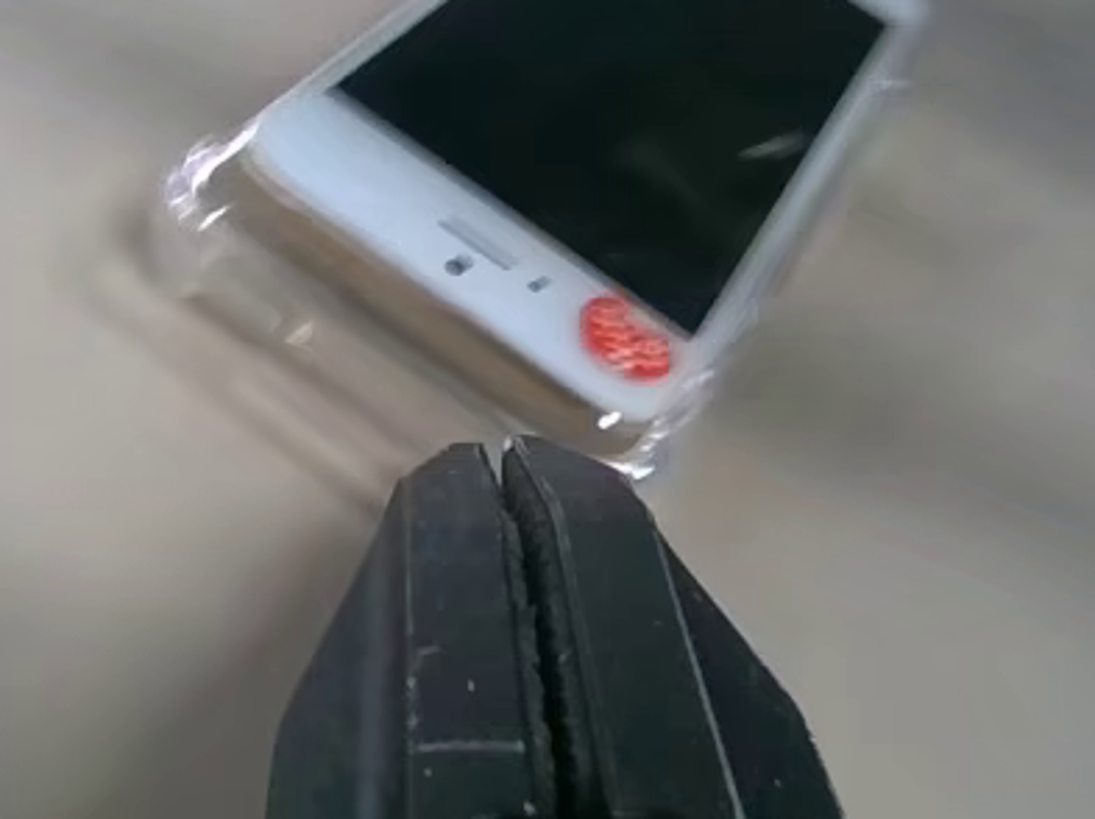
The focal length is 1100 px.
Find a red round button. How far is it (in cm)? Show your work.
Pixel: (625, 338)
Endpoints: (584, 308), (668, 377)
Size in the image = sqrt((668 - 584)^2 + (377 - 308)^2) = 109 px
Actual size: about 1.2 cm
Distance from the camera = focal length * actual size / size in the image = 1100 * 1.2 / 109 = 12.1 cm
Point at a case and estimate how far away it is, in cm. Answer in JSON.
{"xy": [238, 257], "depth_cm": 11.9}
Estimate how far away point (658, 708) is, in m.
0.061
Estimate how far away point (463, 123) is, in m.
0.137
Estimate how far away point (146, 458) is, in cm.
10.1
